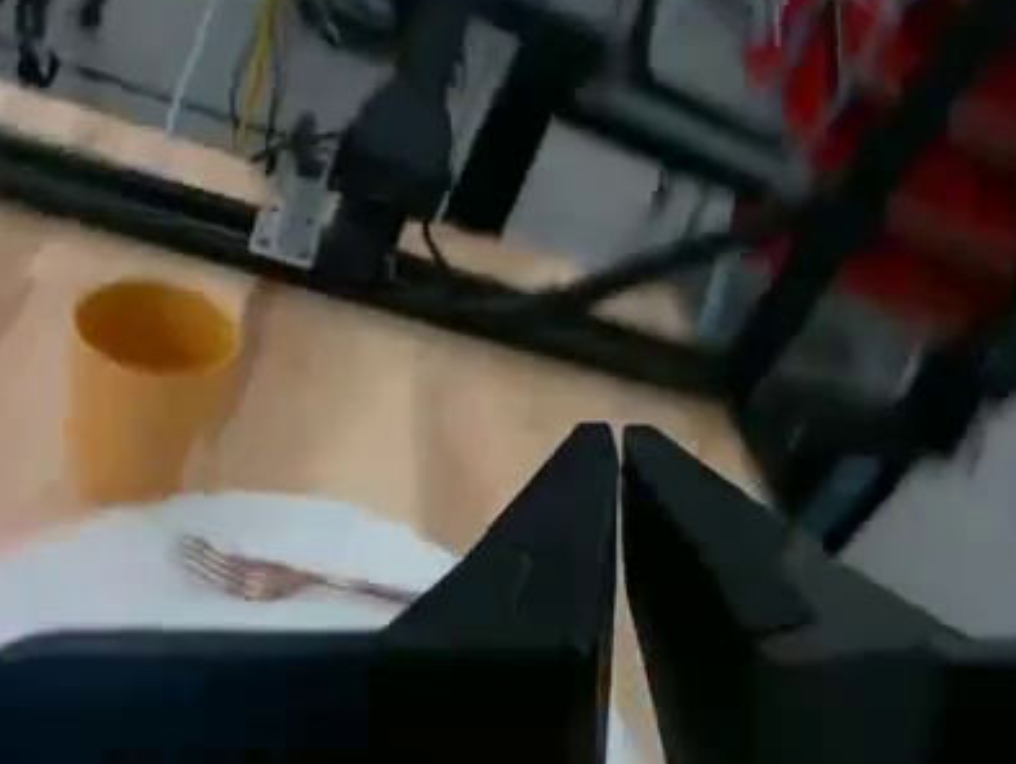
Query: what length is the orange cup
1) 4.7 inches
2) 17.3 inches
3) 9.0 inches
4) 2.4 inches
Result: 1) 4.7 inches
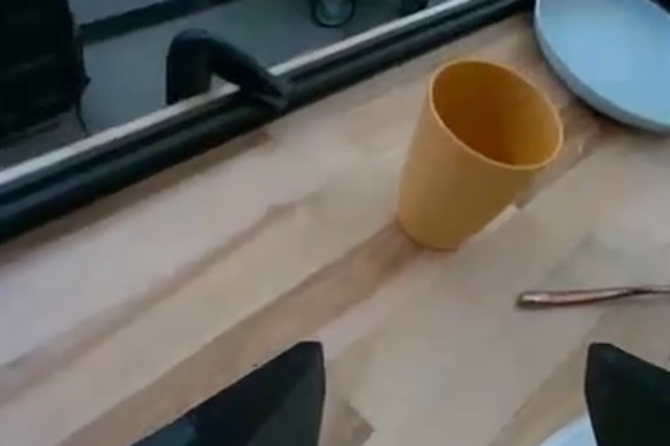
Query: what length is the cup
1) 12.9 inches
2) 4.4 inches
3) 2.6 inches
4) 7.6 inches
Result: 2) 4.4 inches
